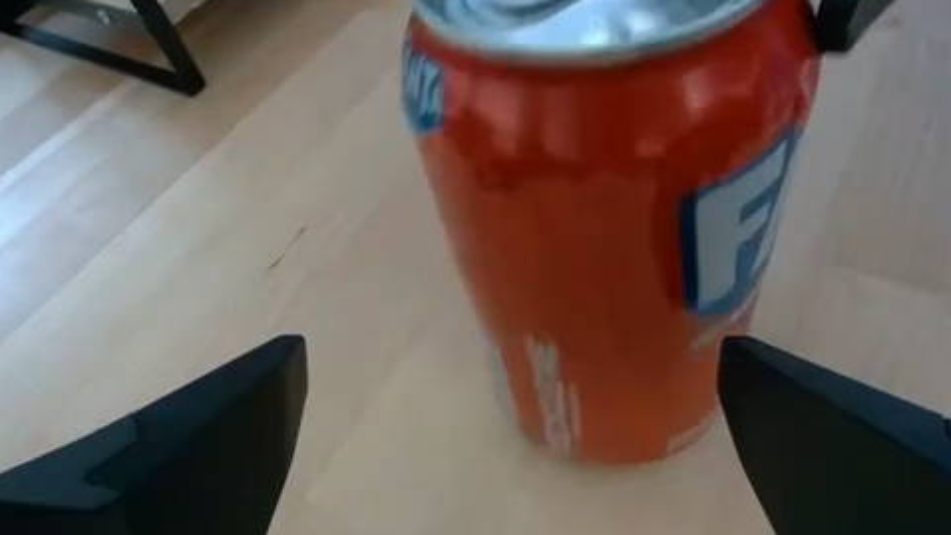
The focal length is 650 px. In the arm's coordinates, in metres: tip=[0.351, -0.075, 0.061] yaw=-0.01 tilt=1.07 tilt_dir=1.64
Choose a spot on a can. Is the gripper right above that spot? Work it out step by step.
Can: pixel (613, 56)
Spot straight below the gripper: (531, 505)
Error right in the image ≈ 0.019 m
Error up in the image ≈ 0.014 m
Image right, in the arm's axes = (cos(yaw), sin(yaw)) = (cos(-0.01), sin(-0.01)) = (1.000, -0.010)
Image up, in the arm's axes = (-sin(yaw), cos(yaw)) = (0.010, 1.000)
Move = error right × image right + error up × image up = 0.019 × (1.000, -0.010) + 0.014 × (0.010, 1.000) = (0.019, 0.014) m
Goal = tip + move = (0.351, -0.075) + (0.019, 0.014) = (0.370, -0.061) m
Distance to move = √(0.019² + 0.014²) = 0.024 m
Lined up (within 0.02 m)? 0.024 ≥ 0.02, so no
